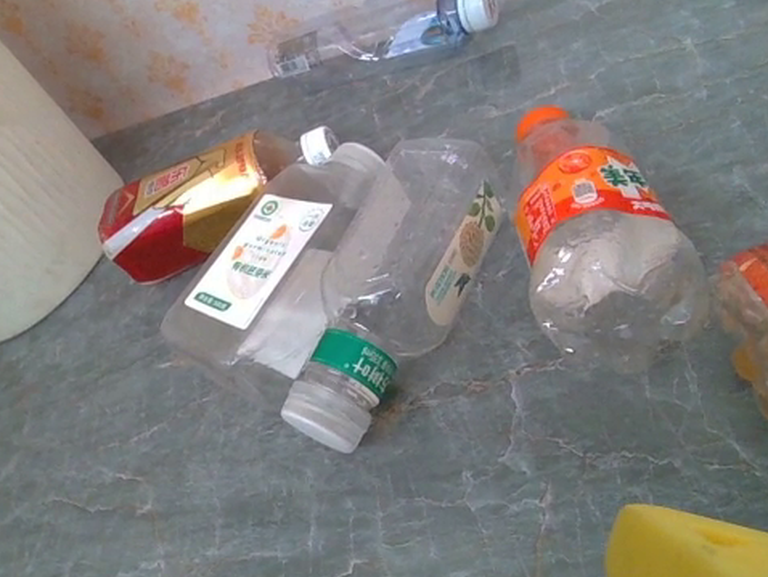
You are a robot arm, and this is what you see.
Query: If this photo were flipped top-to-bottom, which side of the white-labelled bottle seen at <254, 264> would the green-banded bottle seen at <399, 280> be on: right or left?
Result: right
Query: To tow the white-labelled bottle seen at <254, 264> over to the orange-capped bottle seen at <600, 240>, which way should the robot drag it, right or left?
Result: right
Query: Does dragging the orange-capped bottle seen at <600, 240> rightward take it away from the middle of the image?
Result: yes
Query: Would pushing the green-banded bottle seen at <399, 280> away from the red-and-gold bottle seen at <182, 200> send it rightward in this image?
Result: yes
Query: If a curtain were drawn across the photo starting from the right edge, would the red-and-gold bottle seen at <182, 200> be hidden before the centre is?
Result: no
